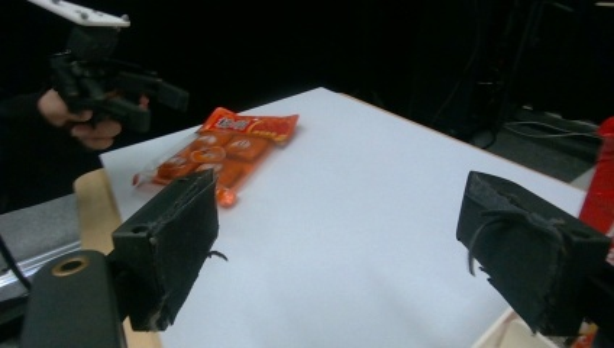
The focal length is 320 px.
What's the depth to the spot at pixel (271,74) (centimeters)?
The depth is 138.5 centimeters.
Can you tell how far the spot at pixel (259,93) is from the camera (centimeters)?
That's 137.7 centimeters.
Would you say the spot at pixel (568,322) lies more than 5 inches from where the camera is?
no
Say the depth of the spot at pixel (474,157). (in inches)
Roughly 18.9 inches.
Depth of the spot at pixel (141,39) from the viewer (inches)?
Close to 39.0 inches.
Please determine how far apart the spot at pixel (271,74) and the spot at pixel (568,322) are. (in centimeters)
Approximately 141.6 centimeters.
